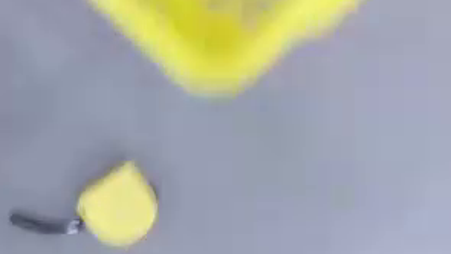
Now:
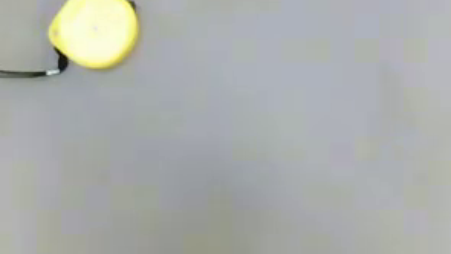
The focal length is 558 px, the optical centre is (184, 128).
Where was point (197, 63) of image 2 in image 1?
[193, 252]
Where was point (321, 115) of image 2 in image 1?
out of view
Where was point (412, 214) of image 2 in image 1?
out of view
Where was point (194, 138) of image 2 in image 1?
out of view
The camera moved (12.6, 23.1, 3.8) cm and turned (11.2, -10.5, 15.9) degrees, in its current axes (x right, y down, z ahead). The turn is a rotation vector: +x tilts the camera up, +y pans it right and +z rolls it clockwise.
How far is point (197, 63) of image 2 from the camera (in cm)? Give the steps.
In image 1: (193, 252)
Lens distortion: small
Without the rotation = (193, 252) rotated by (-11.2, 10.5, -15.9) degrees = (353, 354)
Disparity in y = 354 - 63 = 291 px
Pixels from centre = 354 - 128 = 226 px
Depth = (focal length * move down - pixels from centre * move ahead) / disparity = (558 * 23.1 - 226 * 3.8) / 291 = (12889.8 - 858.8) / 291 = 12031 / 291 = 41.3 cm
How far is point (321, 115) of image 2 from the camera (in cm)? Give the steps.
In image 1: out of view, so can't triangulate
Estimated depth ≈ 40.5 cm
